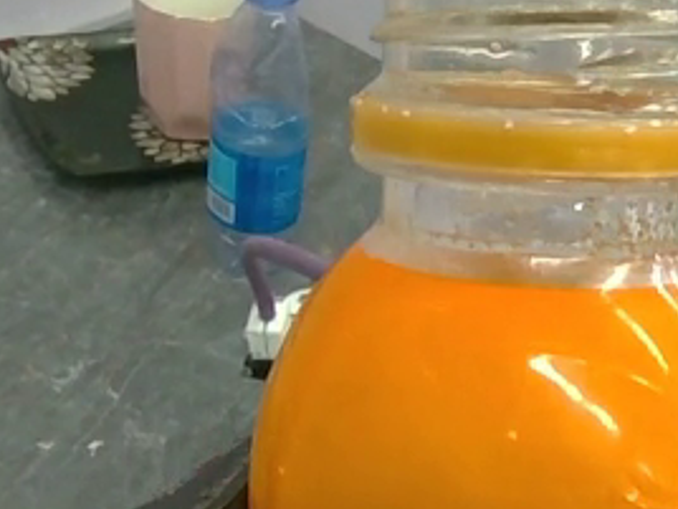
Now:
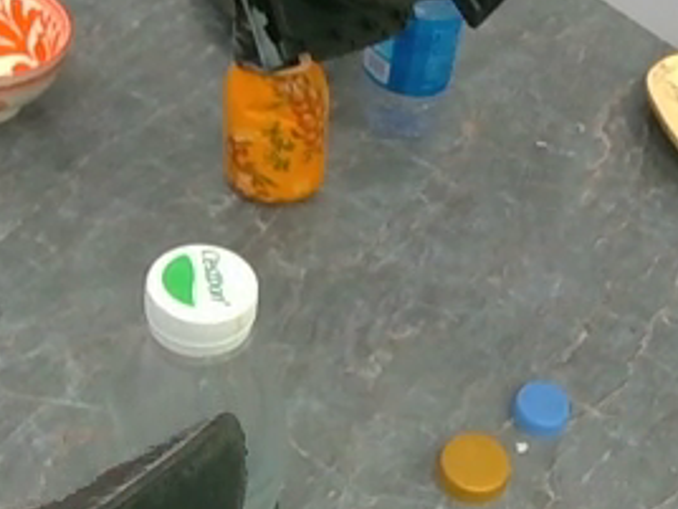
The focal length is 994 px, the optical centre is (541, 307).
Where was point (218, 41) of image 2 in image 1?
[50, 193]
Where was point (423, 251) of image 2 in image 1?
hidden
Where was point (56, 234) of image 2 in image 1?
out of view
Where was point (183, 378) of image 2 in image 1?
out of view
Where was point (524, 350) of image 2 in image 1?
hidden
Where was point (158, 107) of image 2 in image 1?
out of view
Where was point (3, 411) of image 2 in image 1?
out of view
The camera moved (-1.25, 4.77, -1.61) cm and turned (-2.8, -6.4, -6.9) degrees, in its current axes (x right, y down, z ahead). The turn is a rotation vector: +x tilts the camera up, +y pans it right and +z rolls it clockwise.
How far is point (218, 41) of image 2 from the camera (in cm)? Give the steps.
Match in image 1: (50, 193)
Lens distortion: small
Corrected for the turn = (50, 193) rotated by (2.8, 6.4, 6.9) degrees = (197, 100)
Disparity in y = 100 - 41 = 59 px
Pixels from centre = 100 - 307 = -207 px
Depth = (focal length * move down - pixels from centre * move ahead) / disparity = (994 * 4.77 - (-207) * (-1.61)) / 59 = (4741.38 - 333.27) / 59 = 4408.11 / 59 = 74.7 cm
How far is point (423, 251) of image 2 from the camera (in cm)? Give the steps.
Match in image 1: hidden, so can't triangulate
Estimated depth ~ 65.5 cm
